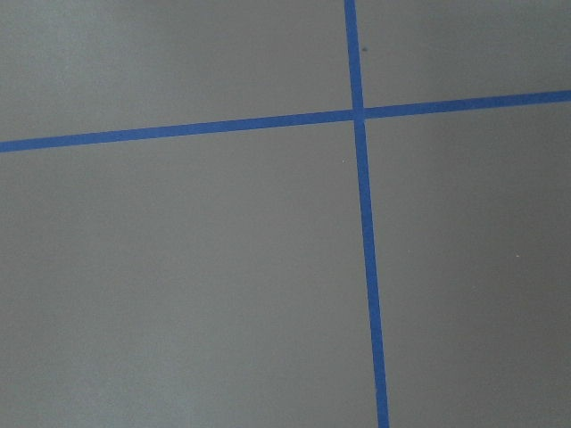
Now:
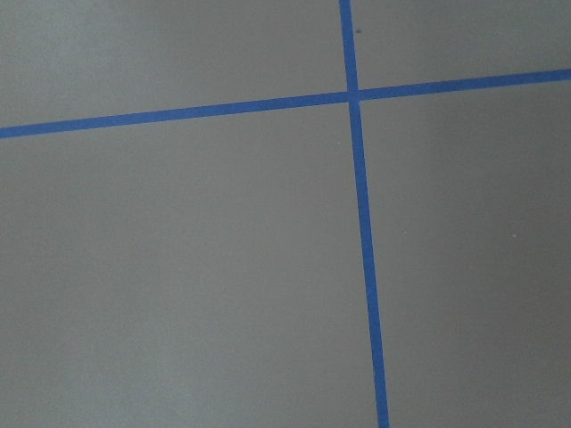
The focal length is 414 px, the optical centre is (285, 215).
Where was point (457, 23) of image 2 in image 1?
[462, 43]
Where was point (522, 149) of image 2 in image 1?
[525, 168]
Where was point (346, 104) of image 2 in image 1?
[351, 122]
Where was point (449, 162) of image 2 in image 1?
[453, 181]
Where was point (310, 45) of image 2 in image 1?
[316, 62]
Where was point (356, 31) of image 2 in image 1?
[362, 49]
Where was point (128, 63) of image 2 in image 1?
[134, 78]
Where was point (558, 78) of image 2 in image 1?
[561, 99]
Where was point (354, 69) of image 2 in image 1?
[360, 87]
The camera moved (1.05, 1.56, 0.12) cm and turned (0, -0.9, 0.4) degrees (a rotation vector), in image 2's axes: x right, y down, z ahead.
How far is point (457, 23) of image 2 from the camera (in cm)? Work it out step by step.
Match in image 1: (462, 43)
Lens distortion: small
With the camera's turn undone = (462, 43) rotated by (0, 0.9, -0.4) degrees = (469, 41)
Shift in y = 41 - 23 = 18 px
Pixels from centre = 41 - 215 = -174 px
Depth = (focal length × move down - pixels from centre × move ahead) / shift = (414 × 1.56 - (-174) × 0.12) / 18 = (645.84 - (-20.88)) / 18 = 666.72 / 18 = 37.0 cm
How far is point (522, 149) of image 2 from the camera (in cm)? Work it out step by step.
Match in image 1: (525, 168)
Lens distortion: small
With the camera's turn undone = (525, 168) rotated by (0, 0.9, -0.4) degrees = (533, 166)
Shift in y = 166 - 149 = 17 px
Pixels from centre = 166 - 215 = -49 px
Depth = (focal length × move down - pixels from centre × move ahead) / shift = (414 × 1.56 - (-49) × 0.12) / 17 = (645.84 - (-5.88)) / 17 = 651.72 / 17 = 38.3 cm
